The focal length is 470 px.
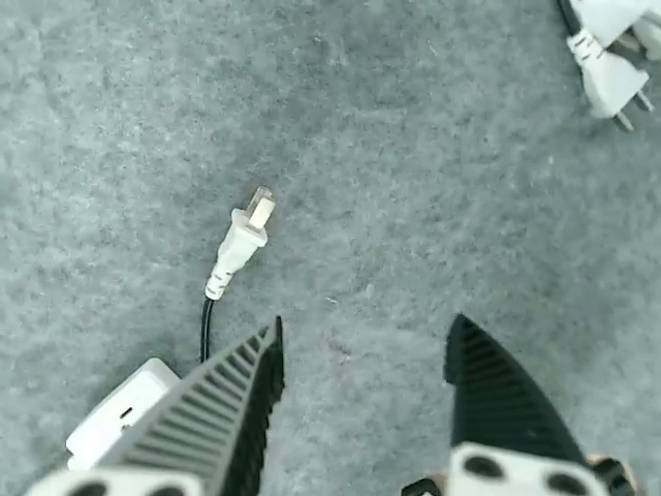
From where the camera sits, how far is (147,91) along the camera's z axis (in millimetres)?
199

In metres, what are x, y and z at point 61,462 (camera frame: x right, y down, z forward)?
(-0.128, 0.102, 0.223)

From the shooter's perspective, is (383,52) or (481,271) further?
(481,271)

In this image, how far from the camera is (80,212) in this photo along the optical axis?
0.670 feet

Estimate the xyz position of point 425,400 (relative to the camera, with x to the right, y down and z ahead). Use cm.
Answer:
(4.9, 7.7, 23.8)

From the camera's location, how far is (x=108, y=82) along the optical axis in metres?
0.196

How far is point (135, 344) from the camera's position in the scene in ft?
0.712

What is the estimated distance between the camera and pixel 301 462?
23.7 centimetres

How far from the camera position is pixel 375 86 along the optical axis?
208 mm

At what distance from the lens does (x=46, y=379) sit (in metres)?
0.215

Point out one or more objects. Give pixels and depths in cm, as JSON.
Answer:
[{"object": "white block", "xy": [115, 414], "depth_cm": 20.1}]

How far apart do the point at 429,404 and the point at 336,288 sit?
0.078 metres

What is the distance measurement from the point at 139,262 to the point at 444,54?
0.166m

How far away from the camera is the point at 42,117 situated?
0.196 meters

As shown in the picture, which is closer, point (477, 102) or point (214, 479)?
point (214, 479)

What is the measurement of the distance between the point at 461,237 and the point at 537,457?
0.516ft

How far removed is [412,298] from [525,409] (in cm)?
14.0

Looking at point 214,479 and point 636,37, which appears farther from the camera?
point 636,37
